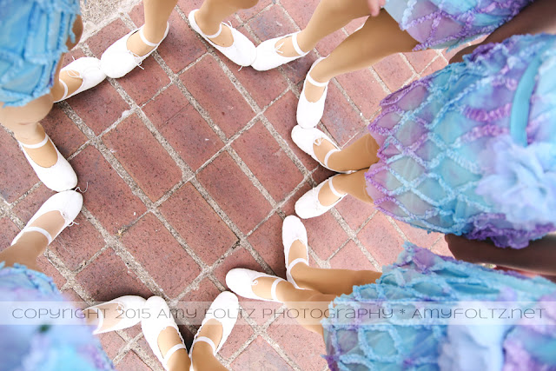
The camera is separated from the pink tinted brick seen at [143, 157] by 0.960 m.
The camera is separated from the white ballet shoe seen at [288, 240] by 0.977 m.
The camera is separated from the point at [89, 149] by 0.943 m.
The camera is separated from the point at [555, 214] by 0.522 m.
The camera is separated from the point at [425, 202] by 0.608 m.
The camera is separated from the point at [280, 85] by 1.035 m.
